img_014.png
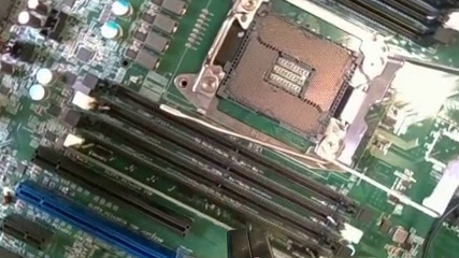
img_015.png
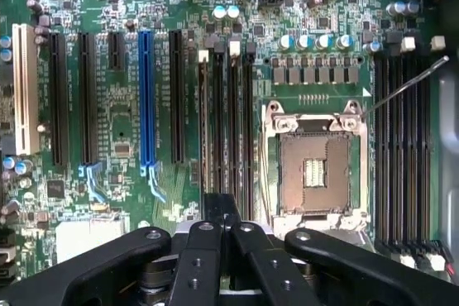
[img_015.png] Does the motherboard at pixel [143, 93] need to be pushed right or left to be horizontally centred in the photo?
right
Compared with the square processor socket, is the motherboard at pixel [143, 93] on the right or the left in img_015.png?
left
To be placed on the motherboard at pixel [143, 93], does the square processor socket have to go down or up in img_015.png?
up
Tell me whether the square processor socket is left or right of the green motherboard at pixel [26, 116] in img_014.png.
right
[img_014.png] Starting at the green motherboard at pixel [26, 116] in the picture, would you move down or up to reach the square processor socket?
up
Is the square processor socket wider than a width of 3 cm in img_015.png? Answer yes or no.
yes
